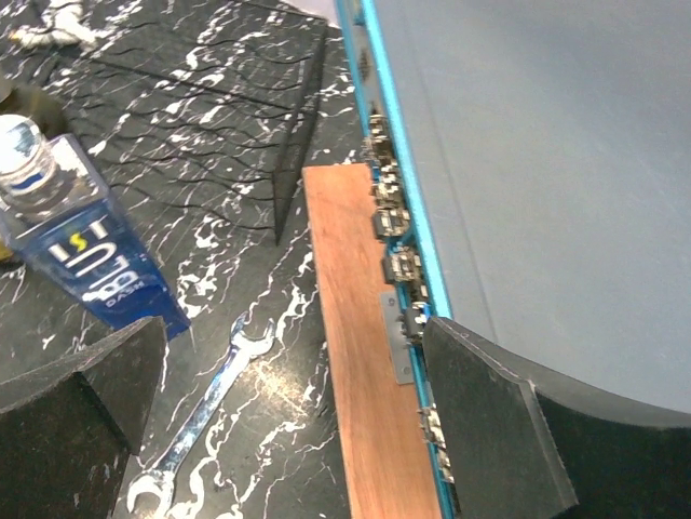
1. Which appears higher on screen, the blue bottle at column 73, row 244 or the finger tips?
The blue bottle at column 73, row 244.
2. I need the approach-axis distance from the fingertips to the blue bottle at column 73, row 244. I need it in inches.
4.0 inches.
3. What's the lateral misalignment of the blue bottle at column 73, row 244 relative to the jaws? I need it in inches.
5.0 inches left.
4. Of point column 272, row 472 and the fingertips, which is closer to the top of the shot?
The fingertips.
